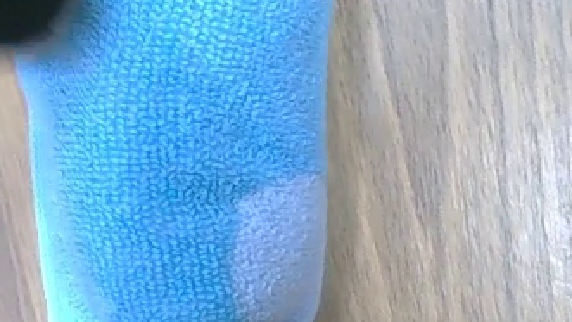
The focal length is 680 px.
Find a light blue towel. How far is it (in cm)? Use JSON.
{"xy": [177, 97], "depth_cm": 11.1}
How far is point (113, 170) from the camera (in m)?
0.11
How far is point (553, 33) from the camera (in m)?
0.14
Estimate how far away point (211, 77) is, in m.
0.11
